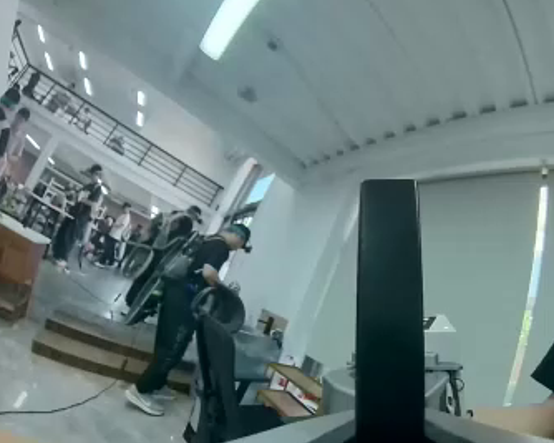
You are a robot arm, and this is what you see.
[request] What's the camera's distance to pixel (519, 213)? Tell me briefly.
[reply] Estimated at 116 cm.
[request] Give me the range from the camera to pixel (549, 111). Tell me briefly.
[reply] Around 103 cm.
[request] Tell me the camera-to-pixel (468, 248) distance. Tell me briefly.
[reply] Approximately 137 cm.
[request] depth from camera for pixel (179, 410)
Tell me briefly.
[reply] About 171 cm from the camera.
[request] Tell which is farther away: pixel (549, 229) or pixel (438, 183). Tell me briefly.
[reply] pixel (438, 183)
